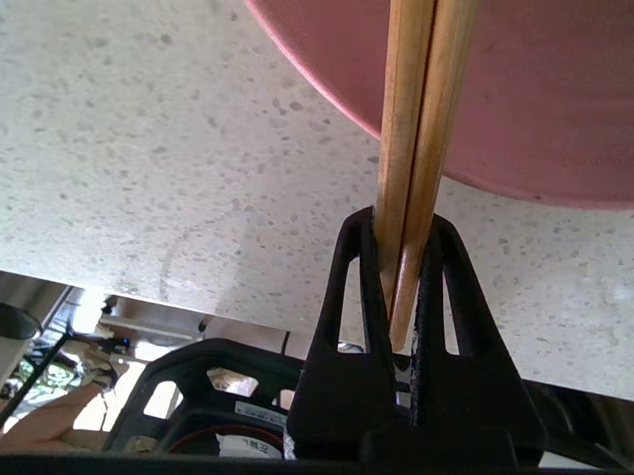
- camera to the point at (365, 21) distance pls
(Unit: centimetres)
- 9.8 cm.
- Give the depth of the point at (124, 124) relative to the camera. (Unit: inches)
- 5.7 in.
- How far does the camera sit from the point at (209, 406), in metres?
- 0.276 m.
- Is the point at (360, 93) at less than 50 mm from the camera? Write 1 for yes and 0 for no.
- 0
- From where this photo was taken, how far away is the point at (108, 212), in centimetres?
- 17.4 cm.
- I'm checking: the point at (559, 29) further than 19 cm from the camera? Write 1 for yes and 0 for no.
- 0
